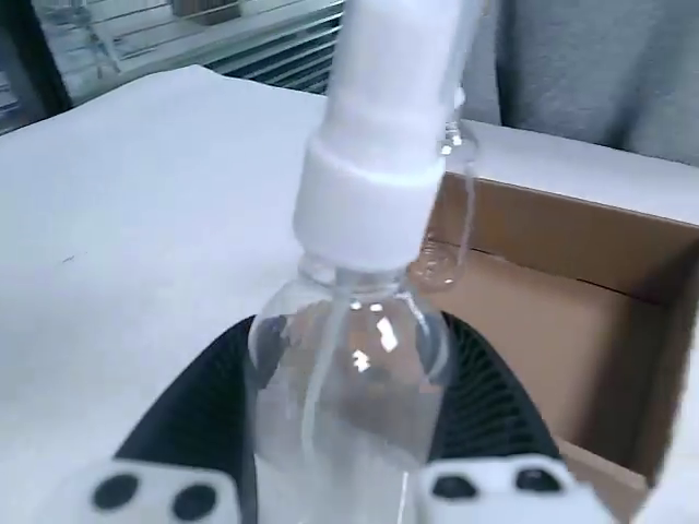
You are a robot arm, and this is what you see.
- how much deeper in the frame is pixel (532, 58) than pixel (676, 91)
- about 6.3 cm
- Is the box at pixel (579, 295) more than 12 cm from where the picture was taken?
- yep
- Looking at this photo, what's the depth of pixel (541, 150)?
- about 44.7 cm
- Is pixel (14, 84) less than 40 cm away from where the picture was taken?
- nope
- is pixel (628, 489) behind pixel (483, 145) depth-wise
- nope
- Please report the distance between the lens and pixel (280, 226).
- about 37.7 cm
